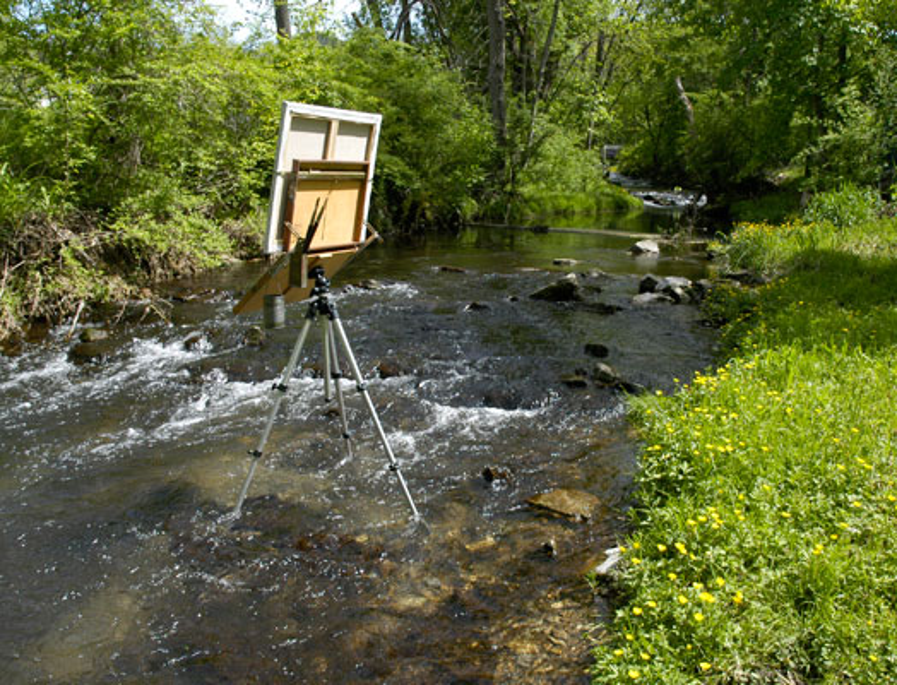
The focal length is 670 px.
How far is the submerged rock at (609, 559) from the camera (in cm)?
407.0
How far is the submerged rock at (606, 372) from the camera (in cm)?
767.2
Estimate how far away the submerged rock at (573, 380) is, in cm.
762.1
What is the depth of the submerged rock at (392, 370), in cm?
818.8
